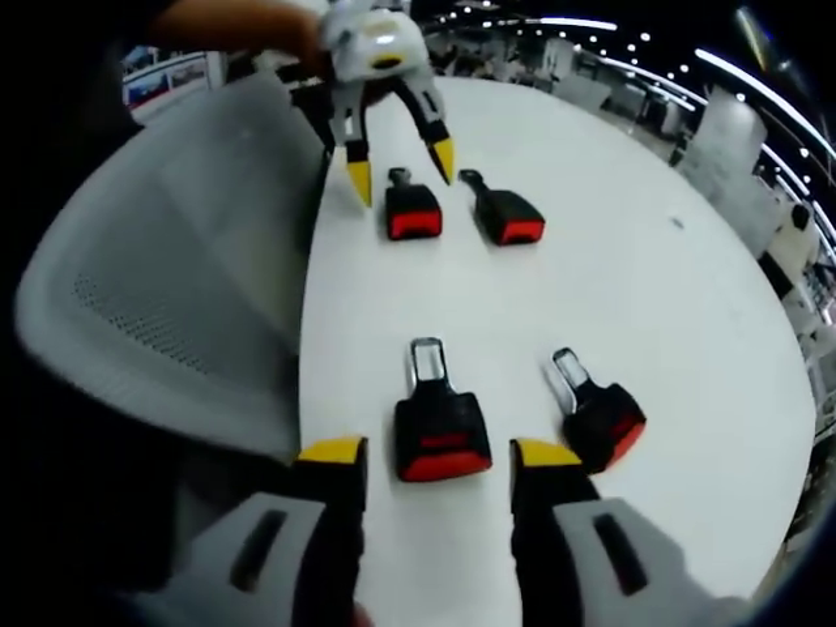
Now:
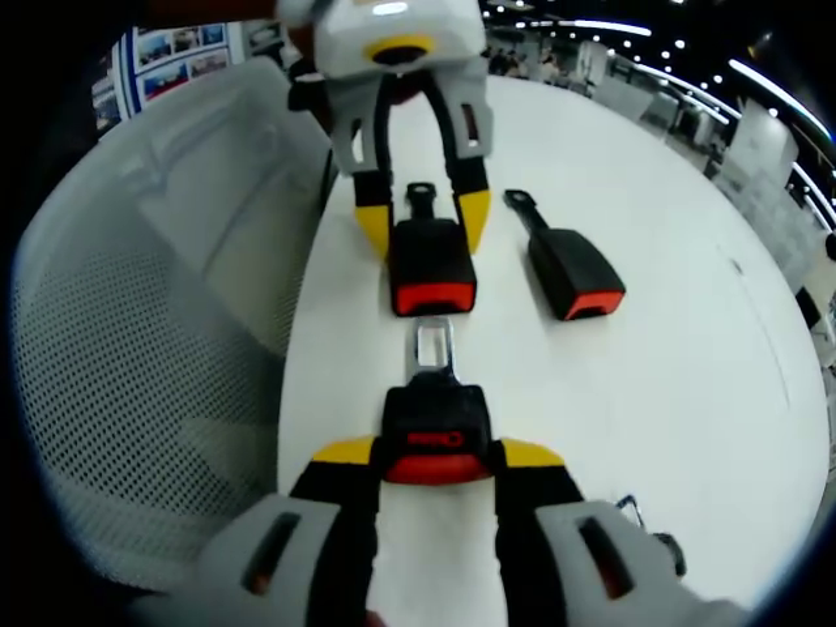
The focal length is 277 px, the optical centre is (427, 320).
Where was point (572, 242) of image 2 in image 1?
[506, 196]
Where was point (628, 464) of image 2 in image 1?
[565, 337]
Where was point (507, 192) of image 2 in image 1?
[462, 171]
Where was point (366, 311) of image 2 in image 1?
[365, 242]
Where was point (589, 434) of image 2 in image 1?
[527, 313]
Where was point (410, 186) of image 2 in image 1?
[391, 170]
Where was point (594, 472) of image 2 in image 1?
[536, 338]
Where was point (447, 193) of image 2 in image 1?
[417, 174]
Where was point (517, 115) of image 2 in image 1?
[477, 113]
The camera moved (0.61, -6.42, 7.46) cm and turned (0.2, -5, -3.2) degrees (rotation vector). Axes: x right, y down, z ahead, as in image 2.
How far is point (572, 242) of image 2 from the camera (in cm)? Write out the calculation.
In image 1: (506, 196)
Lens distortion: too large to triangulate
Depth ≈ 17.0 cm
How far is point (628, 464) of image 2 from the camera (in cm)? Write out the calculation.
In image 1: (565, 337)
Lens distortion: too large to triangulate
Depth ≈ 11.4 cm
